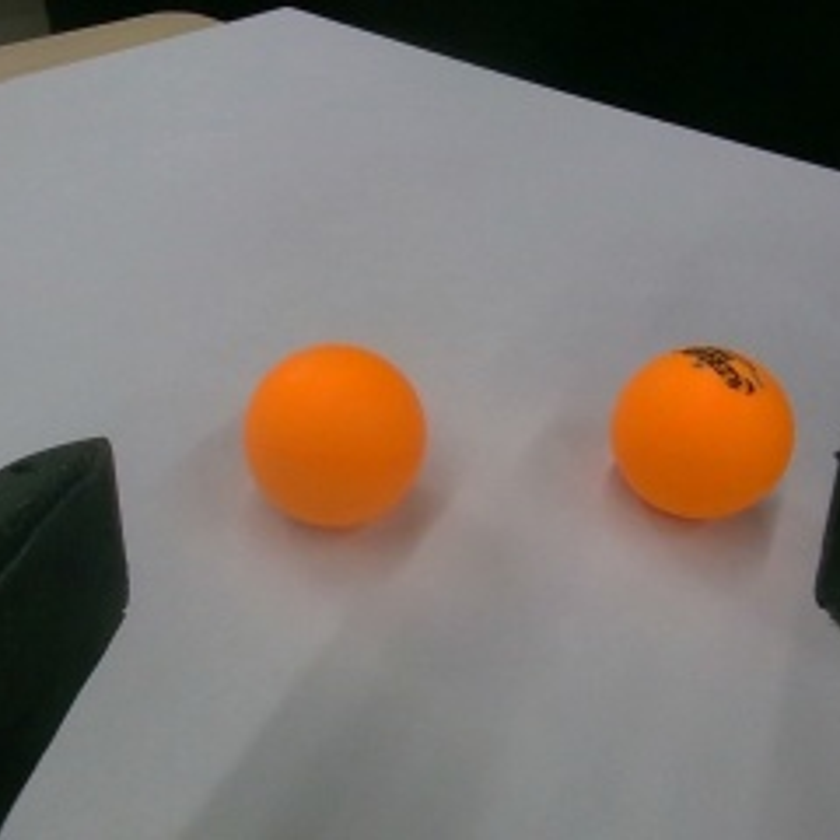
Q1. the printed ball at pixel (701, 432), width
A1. 1.5 inches

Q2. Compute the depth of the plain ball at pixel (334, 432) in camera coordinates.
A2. 6.0 inches.

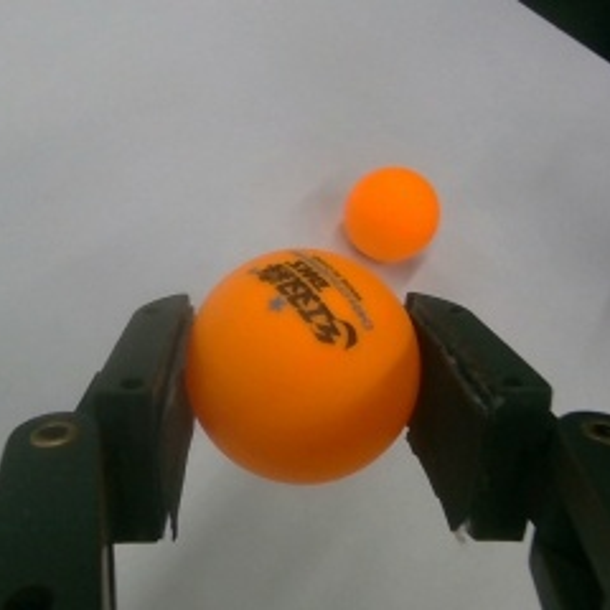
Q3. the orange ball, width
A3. 1.3 inches

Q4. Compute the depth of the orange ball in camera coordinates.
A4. 2.7 inches.

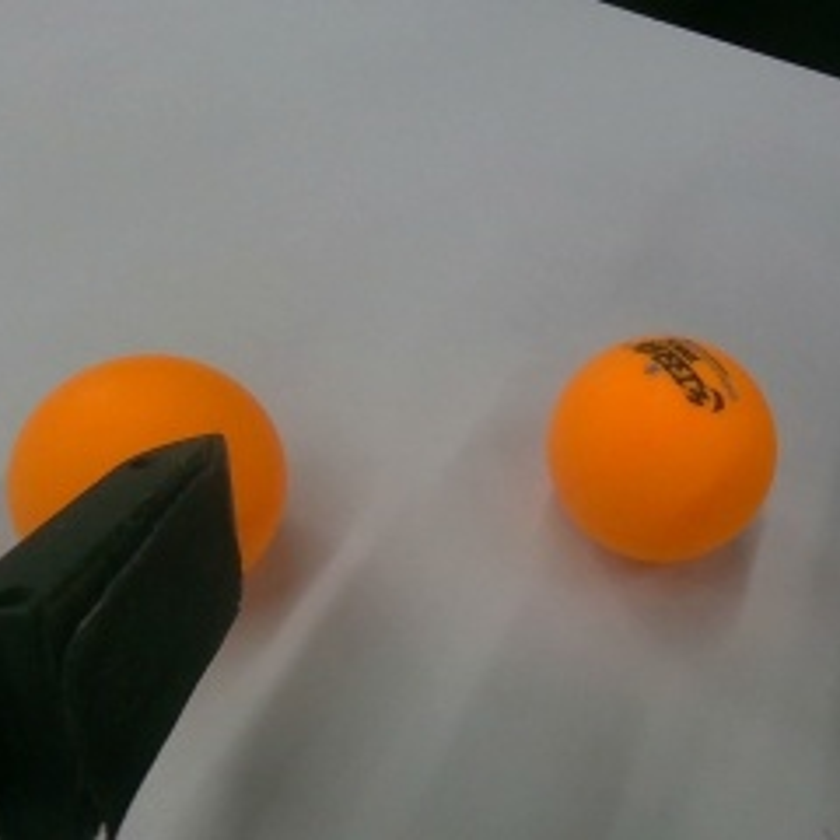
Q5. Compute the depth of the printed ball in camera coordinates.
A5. 4.7 inches.

